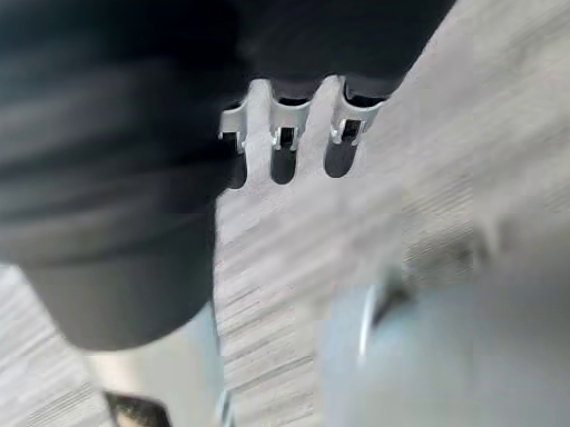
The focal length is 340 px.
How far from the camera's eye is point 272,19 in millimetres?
59

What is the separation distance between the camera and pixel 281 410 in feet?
2.006

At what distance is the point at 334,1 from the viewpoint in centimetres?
6.2

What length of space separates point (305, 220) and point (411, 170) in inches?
7.40

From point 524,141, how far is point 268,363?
53.6 centimetres

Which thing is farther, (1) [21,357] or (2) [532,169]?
(1) [21,357]

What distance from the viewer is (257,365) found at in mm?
627

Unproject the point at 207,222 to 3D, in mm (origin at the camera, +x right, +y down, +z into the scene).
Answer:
(-15, 2, 64)

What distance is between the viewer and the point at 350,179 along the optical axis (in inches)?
22.93

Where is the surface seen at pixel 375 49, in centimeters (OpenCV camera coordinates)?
(2.1, -3.9, 8.1)

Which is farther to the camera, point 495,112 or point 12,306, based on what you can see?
point 12,306

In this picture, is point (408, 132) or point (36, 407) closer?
point (408, 132)

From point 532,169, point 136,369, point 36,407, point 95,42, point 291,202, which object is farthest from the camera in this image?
point 36,407

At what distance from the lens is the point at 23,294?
845 millimetres

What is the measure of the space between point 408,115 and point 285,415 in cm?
55.5

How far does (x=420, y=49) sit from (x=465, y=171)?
48.6 cm

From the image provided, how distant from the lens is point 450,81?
542mm

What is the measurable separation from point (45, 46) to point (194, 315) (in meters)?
0.051

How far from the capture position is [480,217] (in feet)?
1.715

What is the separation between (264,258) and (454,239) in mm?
309

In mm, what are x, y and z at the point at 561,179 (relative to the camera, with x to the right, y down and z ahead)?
(375, -47, 496)

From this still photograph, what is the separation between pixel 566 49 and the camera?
499 mm

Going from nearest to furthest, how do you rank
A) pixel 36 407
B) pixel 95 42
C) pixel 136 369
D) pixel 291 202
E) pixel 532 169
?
pixel 95 42 < pixel 136 369 < pixel 532 169 < pixel 291 202 < pixel 36 407
